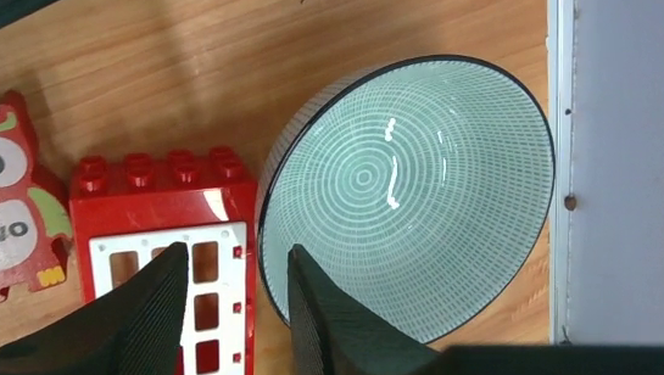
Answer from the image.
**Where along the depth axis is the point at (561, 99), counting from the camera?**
That's 333 mm.

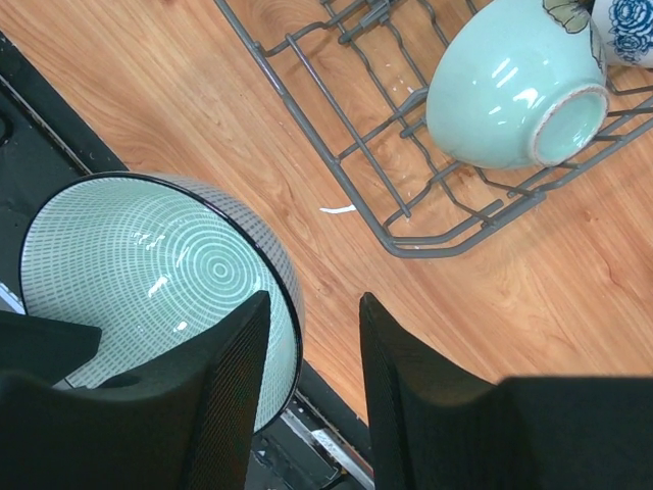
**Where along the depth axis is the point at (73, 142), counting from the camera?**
That's 355 mm.

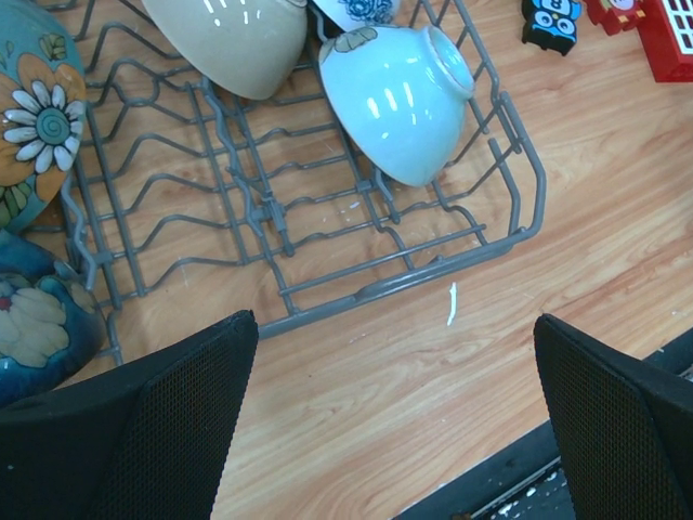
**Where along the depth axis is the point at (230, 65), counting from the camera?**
That's 304 mm.

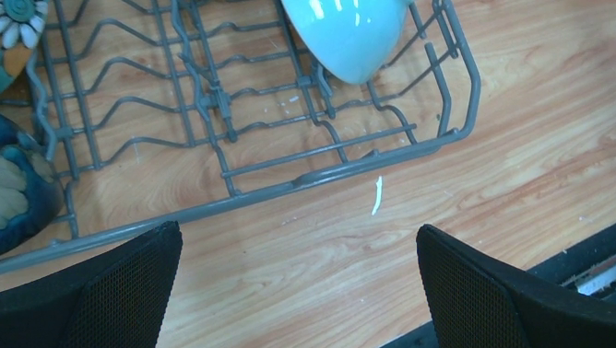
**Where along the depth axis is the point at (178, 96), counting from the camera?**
That's 311 mm.

